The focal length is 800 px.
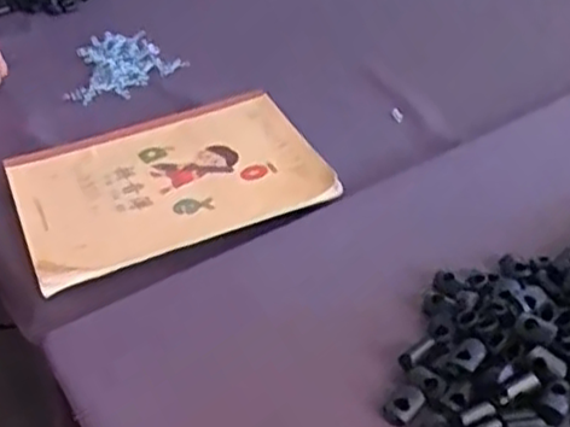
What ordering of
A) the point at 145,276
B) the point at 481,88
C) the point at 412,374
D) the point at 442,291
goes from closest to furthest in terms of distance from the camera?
1. the point at 412,374
2. the point at 442,291
3. the point at 145,276
4. the point at 481,88

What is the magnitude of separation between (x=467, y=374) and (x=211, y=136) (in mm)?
292

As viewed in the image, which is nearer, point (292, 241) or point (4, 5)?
point (292, 241)

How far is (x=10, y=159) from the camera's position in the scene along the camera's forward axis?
583 mm

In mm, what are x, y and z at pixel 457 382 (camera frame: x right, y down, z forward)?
(85, 84, 397)

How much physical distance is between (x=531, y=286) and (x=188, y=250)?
213 mm

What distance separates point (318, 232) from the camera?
1.677 feet

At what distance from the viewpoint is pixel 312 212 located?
20.81 inches

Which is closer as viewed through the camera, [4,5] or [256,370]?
[256,370]

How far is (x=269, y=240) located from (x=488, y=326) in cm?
15.4

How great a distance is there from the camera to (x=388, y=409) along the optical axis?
1.298ft

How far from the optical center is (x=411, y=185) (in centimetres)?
53.9

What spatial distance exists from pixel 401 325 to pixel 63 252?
218 millimetres

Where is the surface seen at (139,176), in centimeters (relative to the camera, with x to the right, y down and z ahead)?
(-10.5, -2.6, 57.1)

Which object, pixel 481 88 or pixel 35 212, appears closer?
pixel 35 212

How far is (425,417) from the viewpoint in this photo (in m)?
0.387

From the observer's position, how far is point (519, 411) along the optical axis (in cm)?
38.3

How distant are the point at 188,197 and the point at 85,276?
9.5 cm

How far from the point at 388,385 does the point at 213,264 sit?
141 mm

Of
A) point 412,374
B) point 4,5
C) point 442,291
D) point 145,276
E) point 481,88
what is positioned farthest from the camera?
point 4,5

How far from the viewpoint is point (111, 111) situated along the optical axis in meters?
0.691

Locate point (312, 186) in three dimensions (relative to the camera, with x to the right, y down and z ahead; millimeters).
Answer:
(19, -19, 550)

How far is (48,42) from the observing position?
0.780 m
